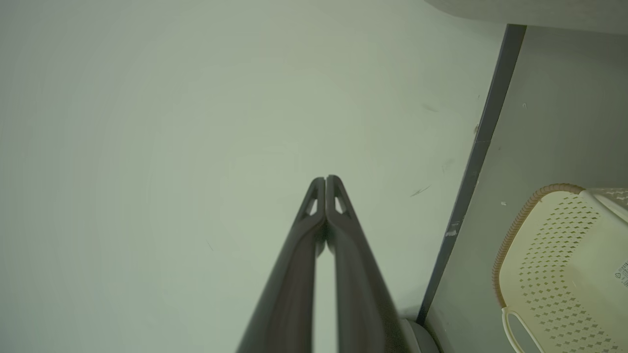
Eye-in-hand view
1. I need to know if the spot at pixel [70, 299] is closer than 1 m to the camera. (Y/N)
Y
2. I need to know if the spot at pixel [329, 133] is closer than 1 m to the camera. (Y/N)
Y
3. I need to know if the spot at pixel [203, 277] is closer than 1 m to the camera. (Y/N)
Y
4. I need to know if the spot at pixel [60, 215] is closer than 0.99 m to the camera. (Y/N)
Y
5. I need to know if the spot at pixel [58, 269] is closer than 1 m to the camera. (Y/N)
Y
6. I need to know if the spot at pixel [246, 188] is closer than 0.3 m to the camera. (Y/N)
N
